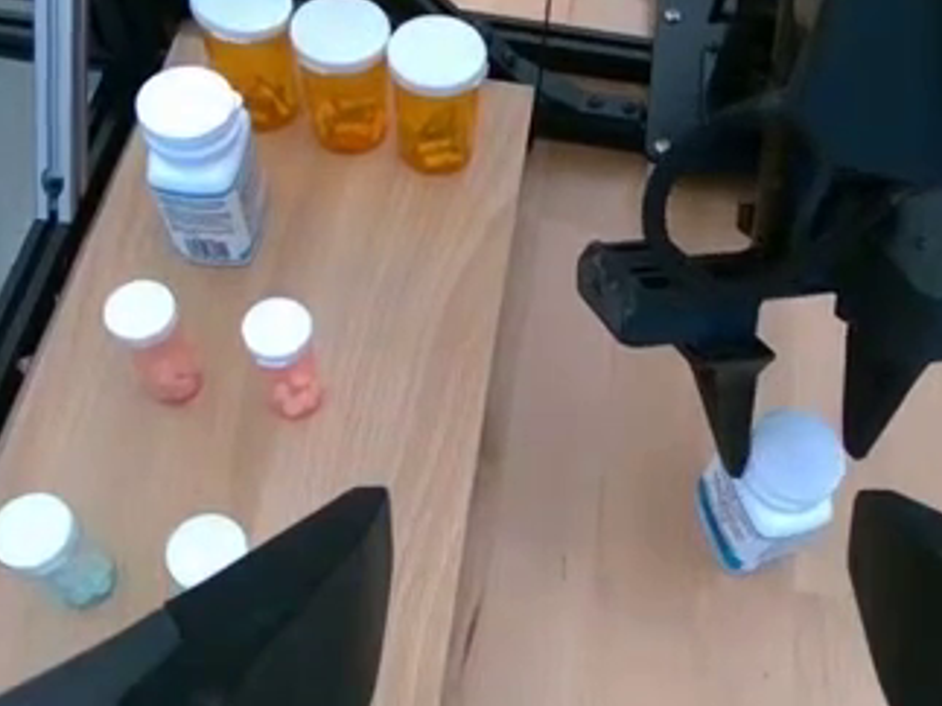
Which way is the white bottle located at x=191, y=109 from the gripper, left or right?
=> left
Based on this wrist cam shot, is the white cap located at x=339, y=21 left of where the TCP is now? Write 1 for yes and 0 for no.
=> 1
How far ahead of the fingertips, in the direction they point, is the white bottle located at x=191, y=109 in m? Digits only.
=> 0.290
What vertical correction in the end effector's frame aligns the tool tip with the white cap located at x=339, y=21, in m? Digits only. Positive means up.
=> 0.050
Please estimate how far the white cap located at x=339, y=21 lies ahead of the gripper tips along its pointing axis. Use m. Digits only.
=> 0.363
